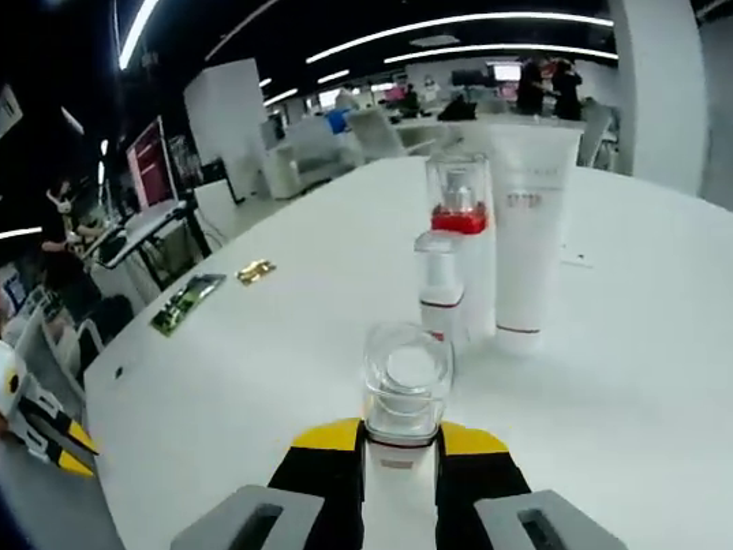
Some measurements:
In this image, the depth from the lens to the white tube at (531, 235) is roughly 16.1 cm.
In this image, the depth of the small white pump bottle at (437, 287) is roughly 17.7 cm.
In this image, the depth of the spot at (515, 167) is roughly 14.7 cm.
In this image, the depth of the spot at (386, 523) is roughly 13.6 cm.
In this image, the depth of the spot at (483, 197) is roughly 17.1 cm.
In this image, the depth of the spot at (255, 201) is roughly 394.9 cm.
